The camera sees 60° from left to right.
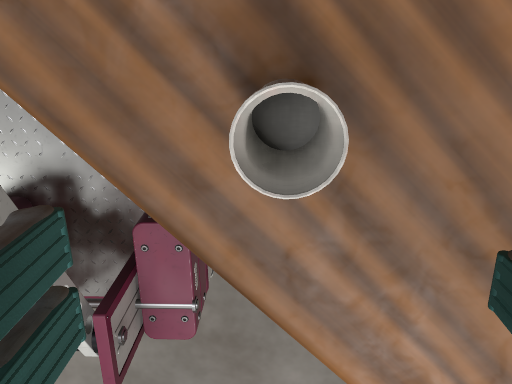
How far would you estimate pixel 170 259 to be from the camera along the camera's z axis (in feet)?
3.071

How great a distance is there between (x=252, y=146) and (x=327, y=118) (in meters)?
0.060

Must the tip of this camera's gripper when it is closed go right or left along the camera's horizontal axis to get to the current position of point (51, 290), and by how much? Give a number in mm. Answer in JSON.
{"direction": "left", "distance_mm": 66}

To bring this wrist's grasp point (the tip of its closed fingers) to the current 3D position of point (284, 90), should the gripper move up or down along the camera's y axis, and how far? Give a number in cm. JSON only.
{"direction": "up", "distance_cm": 8.9}

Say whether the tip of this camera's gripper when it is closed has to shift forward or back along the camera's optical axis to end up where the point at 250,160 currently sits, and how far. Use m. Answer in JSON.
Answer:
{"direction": "forward", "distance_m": 0.175}

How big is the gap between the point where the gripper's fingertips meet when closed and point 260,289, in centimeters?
30.6

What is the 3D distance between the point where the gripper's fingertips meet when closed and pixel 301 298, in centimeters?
31.1

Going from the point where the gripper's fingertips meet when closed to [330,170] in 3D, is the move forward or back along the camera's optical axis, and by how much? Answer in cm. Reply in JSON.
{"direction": "forward", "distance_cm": 16.4}

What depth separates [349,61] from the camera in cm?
35.3

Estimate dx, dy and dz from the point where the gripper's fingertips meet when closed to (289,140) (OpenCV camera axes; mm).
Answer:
(21, -68, 244)

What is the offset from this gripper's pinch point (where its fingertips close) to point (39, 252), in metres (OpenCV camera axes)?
(-0.062, -0.009, -0.017)

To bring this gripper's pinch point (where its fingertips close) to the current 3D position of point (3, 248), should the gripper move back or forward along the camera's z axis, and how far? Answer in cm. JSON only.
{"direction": "back", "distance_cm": 2.9}

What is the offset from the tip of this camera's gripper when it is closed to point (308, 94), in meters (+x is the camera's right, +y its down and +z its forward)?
(0.026, -0.086, 0.152)

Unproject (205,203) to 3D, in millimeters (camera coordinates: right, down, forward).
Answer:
(-45, 10, 400)

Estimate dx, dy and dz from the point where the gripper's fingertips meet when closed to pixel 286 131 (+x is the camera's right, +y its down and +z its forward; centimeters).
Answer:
(1.9, -7.5, 24.1)

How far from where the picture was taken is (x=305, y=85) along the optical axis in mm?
270

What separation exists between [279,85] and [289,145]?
109mm

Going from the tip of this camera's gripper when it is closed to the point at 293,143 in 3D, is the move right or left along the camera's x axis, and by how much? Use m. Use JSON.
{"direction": "right", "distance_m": 0.025}

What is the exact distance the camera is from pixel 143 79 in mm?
365

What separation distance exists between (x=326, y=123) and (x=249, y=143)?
0.191 feet
